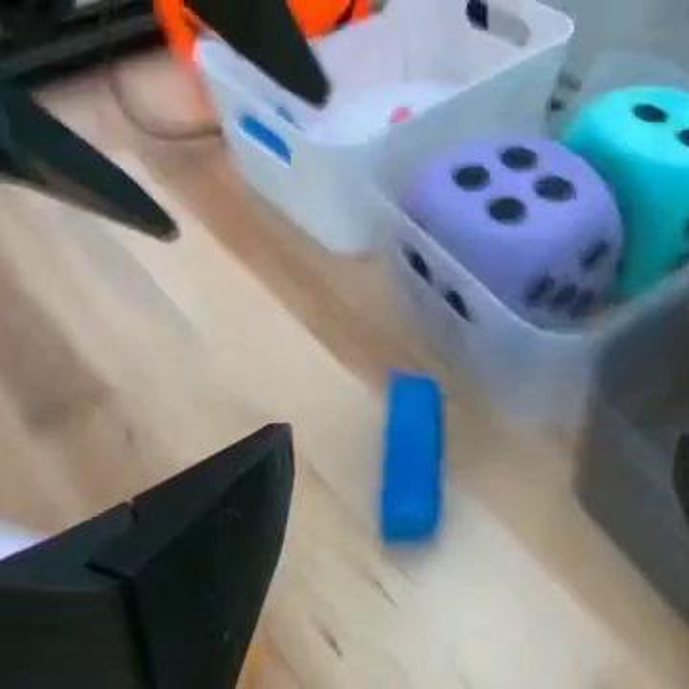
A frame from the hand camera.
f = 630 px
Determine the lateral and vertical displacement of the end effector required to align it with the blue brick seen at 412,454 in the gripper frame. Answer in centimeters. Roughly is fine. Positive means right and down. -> (-2, 7)
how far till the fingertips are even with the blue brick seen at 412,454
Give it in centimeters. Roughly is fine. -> 12
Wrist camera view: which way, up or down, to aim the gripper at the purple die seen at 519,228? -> up
